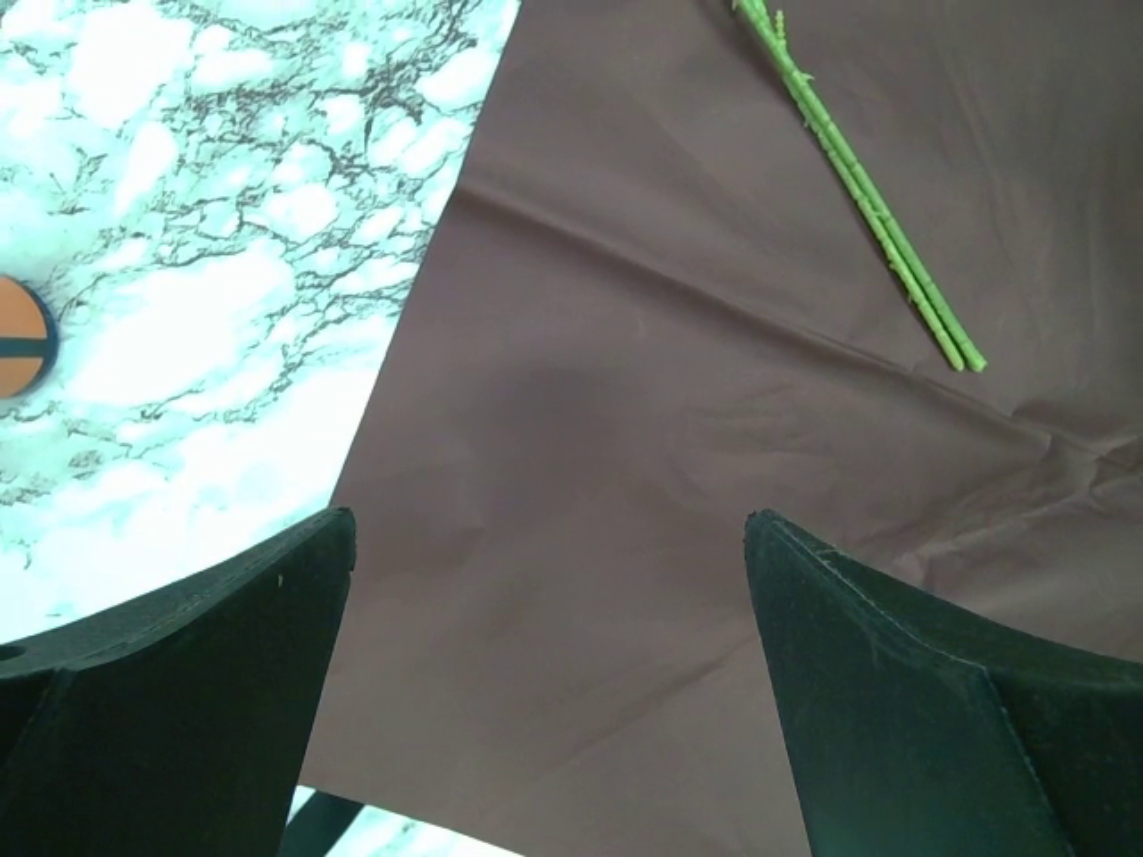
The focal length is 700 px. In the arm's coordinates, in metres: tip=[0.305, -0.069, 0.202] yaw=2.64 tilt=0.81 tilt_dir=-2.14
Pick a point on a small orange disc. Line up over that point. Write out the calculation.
Small orange disc: at (29, 340)
Going straight down, the gripper lands at: (535, 453)
Offset right in the picture ≈ -0.212 m
Offset up in the picture ≈ 0.052 m
Picture right, in the arm's axes = (cos(yaw), sin(yaw)) = (cos(2.64), sin(2.64)) = (-0.877, 0.481)
Picture up, in the arm's axes = (-sin(yaw), cos(yaw)) = (-0.481, -0.877)
Move = offset right × picture right + offset up × picture up = -0.212 × (-0.877, 0.481) + 0.052 × (-0.481, -0.877) = (0.161, -0.148) m
Target = tip + move = (0.305, -0.069) + (0.161, -0.148) = (0.466, -0.217) m
Length of the move = √(0.161² + (-0.148)²) = 0.219 m
Lined up before moving (within 0.02 m)? 0.219 ≥ 0.02, so no
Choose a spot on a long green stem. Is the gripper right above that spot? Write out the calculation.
Long green stem: at (902, 257)
Going straight down, the gripper lands at: (535, 453)
Offset right in the picture ≈ 0.176 m
Offset up in the picture ≈ 0.092 m
Picture right, in the arm's axes = (cos(yaw), sin(yaw)) = (cos(2.64), sin(2.64)) = (-0.877, 0.481)
Picture up, in the arm's axes = (-sin(yaw), cos(yaw)) = (-0.481, -0.877)
Move = offset right × picture right + offset up × picture up = 0.176 × (-0.877, 0.481) + 0.092 × (-0.481, -0.877) = (-0.199, 0.004) m
Target = tip + move = (0.305, -0.069) + (-0.199, 0.004) = (0.106, -0.065) m
Length of the move = √((-0.199)² + 0.004²) = 0.199 m
Lined up (within 0.02 m)? 0.199 ≥ 0.02, so no
